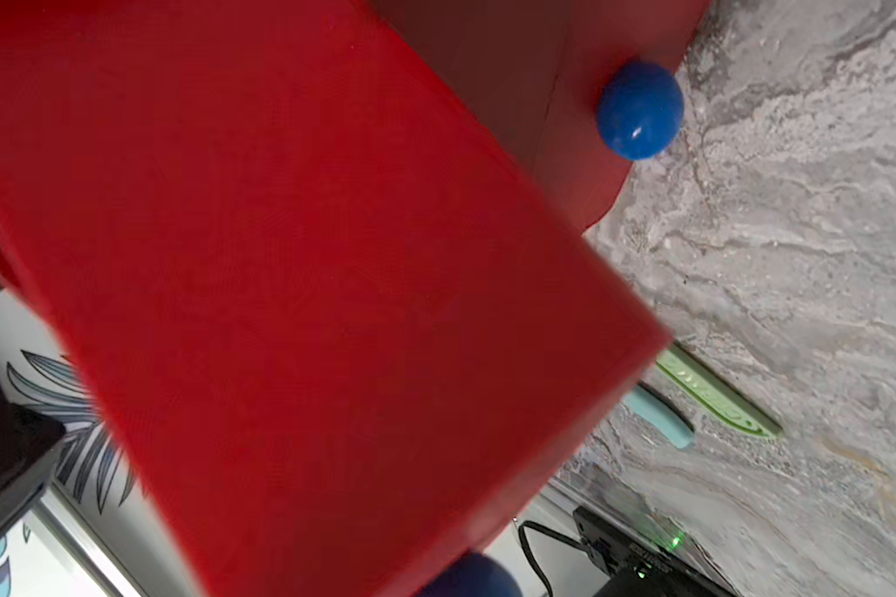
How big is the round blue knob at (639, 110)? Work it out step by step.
Actual size: about 3.0 cm
Edges: (605, 87), (676, 135)
Size in the image = sqrt((676 - 605)^2 + (135 - 87)^2) = 86 px
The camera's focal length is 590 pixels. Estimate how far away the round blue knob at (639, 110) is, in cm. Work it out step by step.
Depth = focal length * actual size / size in the image = 590 * 3.0 / 86 = 20.6 cm
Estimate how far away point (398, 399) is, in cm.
6.9
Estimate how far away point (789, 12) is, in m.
0.192
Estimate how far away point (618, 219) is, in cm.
31.3
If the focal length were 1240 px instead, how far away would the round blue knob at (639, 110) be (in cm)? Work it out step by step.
Depth = focal length * actual size / size in the image = 1240 * 3.0 / 86 = 43.3 cm
